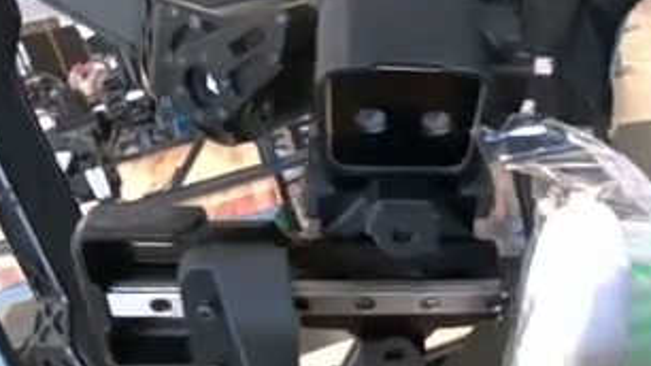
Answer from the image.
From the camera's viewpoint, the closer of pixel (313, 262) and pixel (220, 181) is pixel (313, 262).
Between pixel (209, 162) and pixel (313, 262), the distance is 64.8 inches.
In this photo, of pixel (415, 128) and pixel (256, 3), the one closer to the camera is pixel (415, 128).
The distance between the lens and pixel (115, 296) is 8.3 inches.
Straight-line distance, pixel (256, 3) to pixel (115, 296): 5.9 inches.
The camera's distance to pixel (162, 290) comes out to 8.2 inches.
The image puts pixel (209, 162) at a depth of 72.0 inches.
